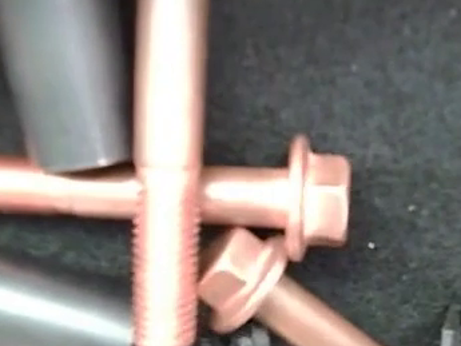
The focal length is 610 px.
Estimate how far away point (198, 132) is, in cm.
10.4
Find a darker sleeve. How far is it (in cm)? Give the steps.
Pixel: (56, 51)
Edges: (1, 58), (122, 27)
Size in the image = √((122 - 1)² + (58 - 27)²) = 125 px
Physical size ≈ 2.0 cm
Depth = focal length × physical size / size in the image = 610 × 2.0 / 125 = 9.8 cm
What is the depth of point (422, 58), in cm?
11.2
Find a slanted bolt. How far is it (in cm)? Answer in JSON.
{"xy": [330, 339], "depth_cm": 12.5}
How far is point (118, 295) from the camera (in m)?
0.123
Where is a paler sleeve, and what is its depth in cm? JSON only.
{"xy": [22, 310], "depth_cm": 11.7}
